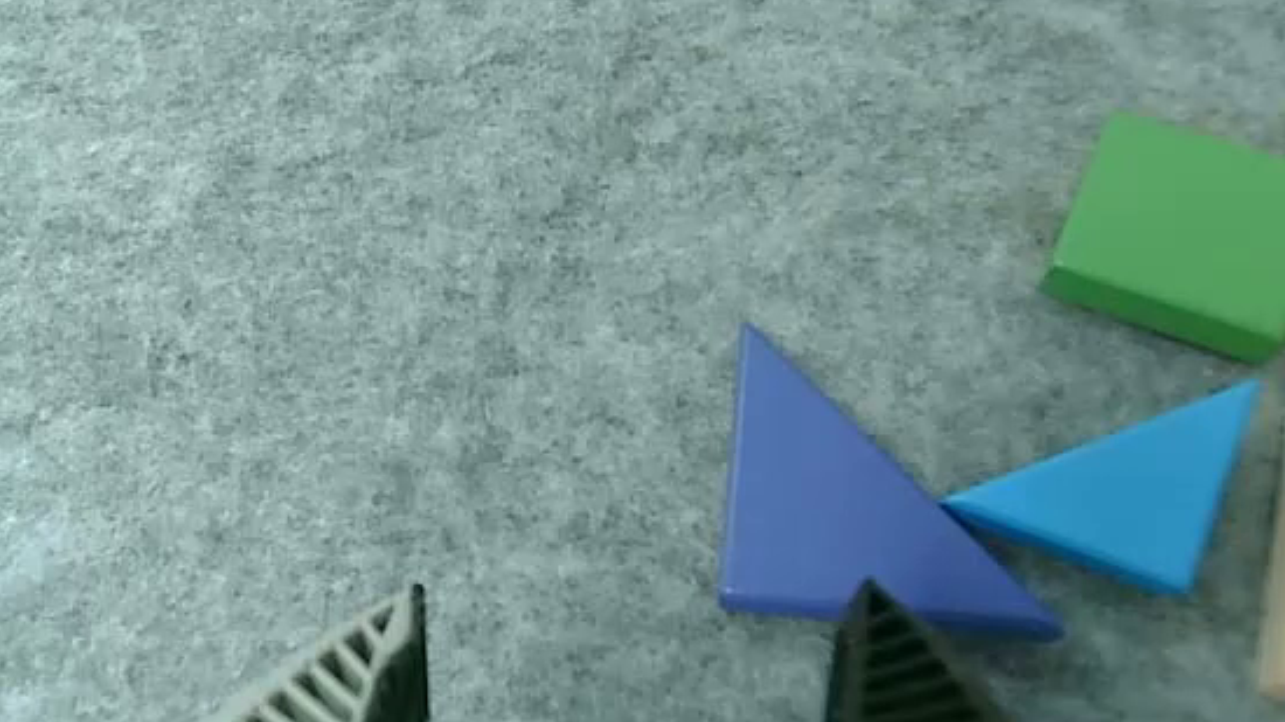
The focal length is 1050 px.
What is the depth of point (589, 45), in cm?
18.5
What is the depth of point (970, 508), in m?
0.138
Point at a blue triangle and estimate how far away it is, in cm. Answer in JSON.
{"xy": [1124, 503], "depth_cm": 13.5}
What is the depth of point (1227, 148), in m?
0.147
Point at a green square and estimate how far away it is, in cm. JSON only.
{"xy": [1176, 234], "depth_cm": 14.7}
